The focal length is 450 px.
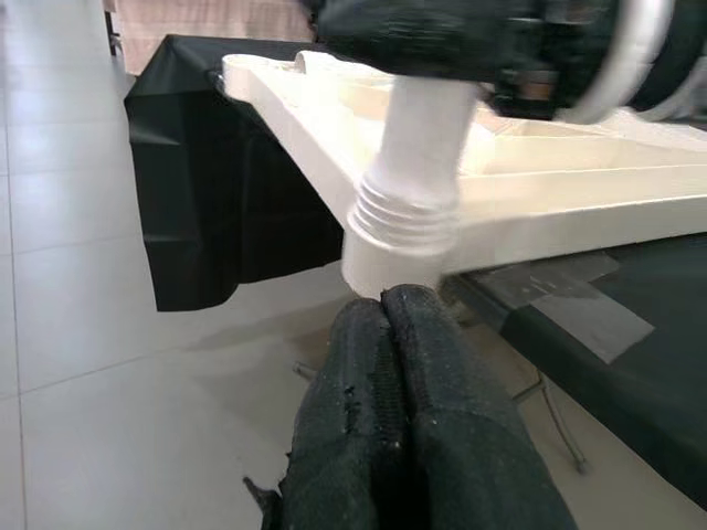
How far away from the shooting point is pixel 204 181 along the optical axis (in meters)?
0.75

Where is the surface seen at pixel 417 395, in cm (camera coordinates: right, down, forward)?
(0.9, 1.9, 6.6)

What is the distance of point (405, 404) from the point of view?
6.6cm

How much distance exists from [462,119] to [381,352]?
14.0 cm

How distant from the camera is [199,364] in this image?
932mm

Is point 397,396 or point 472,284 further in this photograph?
point 472,284

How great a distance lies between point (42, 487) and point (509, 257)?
82.7 centimetres

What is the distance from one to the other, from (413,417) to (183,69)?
2.237 ft

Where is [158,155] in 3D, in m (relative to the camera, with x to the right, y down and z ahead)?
(-0.315, -0.176, 0.705)

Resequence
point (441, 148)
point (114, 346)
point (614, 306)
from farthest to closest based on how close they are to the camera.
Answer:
point (114, 346)
point (614, 306)
point (441, 148)

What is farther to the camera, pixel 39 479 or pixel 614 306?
pixel 39 479

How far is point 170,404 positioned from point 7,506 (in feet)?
0.88

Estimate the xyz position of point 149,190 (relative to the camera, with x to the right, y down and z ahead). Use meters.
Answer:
(-0.344, -0.125, 0.737)

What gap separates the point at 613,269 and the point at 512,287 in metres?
0.09

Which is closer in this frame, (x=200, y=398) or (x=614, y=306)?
(x=614, y=306)

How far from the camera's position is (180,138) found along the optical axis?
0.69m

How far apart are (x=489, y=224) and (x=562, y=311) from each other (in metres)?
0.07

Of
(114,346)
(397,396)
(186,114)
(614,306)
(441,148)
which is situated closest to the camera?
(397,396)

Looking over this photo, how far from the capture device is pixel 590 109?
0.555ft

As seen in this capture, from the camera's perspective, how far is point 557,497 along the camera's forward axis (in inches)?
2.60

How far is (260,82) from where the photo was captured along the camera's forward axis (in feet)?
1.32

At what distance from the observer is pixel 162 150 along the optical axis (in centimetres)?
70.1

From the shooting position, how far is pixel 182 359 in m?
0.94
